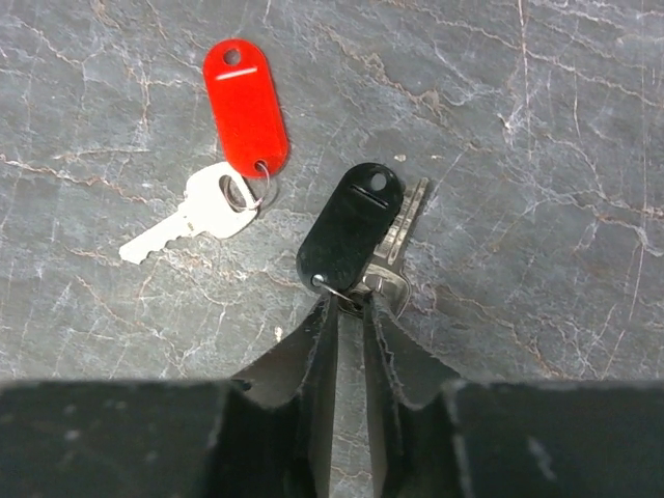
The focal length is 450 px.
Prompt: How much more depth does the spot at x=107, y=274 have than the spot at x=414, y=378 (cm)?
Response: The camera's distance to the spot at x=107, y=274 is greater than its distance to the spot at x=414, y=378 by 8.9 cm.

Prompt: Distance of the spot at x=292, y=213 from the lens (cm)?
Response: From the lens, the spot at x=292, y=213 is about 15.8 cm away.

Prompt: is the spot at x=31, y=40 nearer to camera compared to the spot at x=641, y=42
True or false?
Response: false

Prompt: What's the z-distance of the spot at x=408, y=280 from the camera (cm)?
Response: By my estimate, the spot at x=408, y=280 is 15.4 cm from the camera.

